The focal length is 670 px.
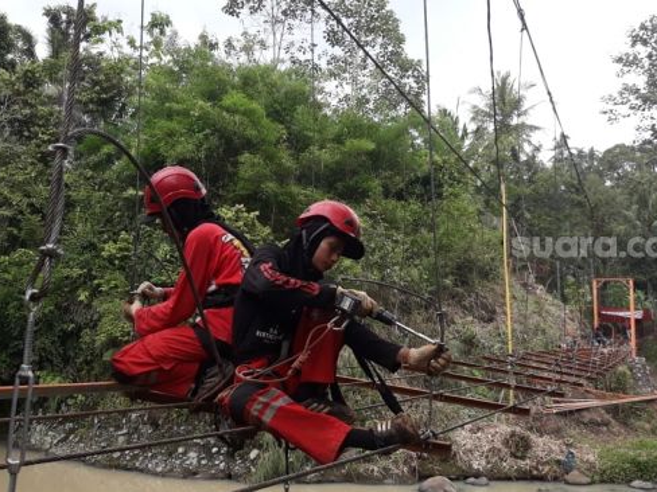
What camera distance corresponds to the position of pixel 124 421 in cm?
768

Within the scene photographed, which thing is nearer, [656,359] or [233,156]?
[233,156]

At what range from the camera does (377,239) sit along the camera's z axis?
882 cm

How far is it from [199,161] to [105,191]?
1306mm

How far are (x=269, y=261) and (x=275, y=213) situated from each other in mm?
7225

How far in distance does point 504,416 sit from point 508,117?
36.3ft

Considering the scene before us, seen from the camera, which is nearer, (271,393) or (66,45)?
(271,393)

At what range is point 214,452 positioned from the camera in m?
7.09

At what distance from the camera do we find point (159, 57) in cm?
1032

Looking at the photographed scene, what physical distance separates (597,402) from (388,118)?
695 centimetres

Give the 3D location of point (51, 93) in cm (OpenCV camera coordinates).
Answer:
(-473, -261, 1124)

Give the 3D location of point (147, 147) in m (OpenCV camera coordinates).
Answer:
(-2.33, -1.28, 8.54)

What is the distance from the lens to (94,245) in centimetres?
803

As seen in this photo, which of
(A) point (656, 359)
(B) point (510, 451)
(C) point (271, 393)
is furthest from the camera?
(A) point (656, 359)

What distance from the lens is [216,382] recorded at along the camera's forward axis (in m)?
1.91

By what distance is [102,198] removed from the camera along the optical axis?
8499mm

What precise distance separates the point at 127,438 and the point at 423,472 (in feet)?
10.8

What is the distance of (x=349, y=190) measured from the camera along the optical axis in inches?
394

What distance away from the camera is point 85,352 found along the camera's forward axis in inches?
313

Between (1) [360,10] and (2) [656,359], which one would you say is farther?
(2) [656,359]

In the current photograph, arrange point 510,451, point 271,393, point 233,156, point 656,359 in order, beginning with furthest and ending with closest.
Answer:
point 656,359 > point 233,156 > point 510,451 > point 271,393

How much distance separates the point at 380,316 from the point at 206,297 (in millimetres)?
548

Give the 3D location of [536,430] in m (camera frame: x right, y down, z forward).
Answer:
(2.46, 2.20, 8.15)
